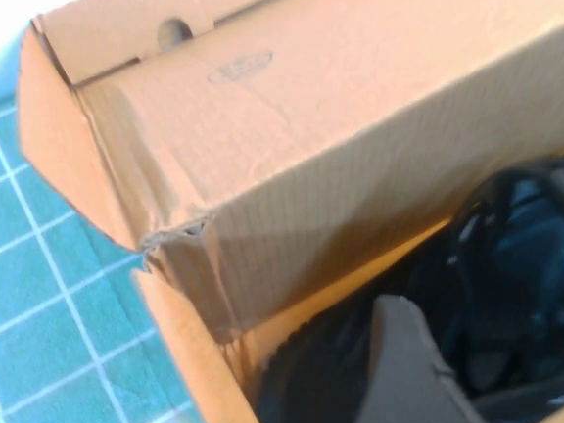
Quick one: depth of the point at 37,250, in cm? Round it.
roughly 32 centimeters

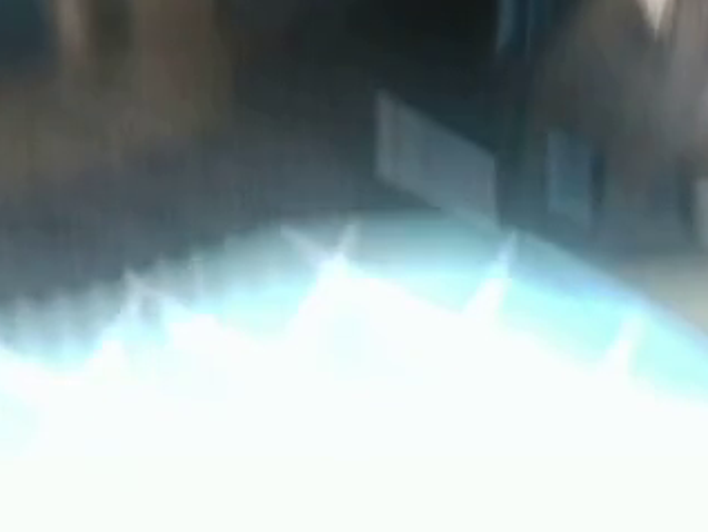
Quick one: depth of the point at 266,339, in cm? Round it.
roughly 44 centimeters

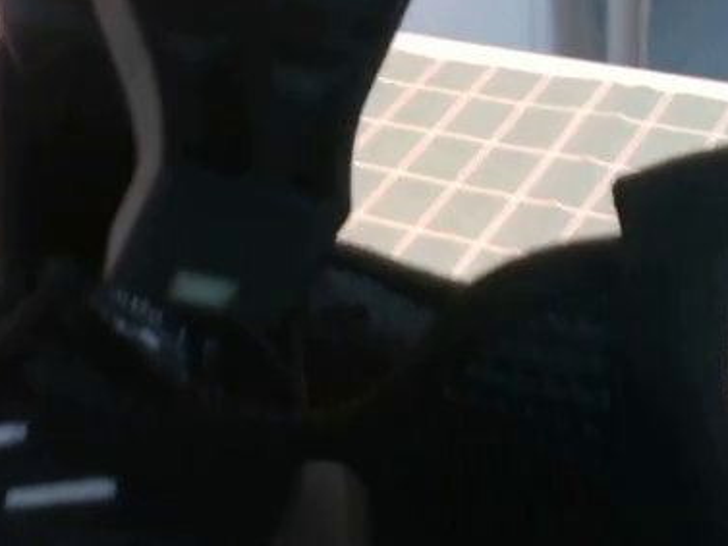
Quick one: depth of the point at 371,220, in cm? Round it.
roughly 68 centimeters

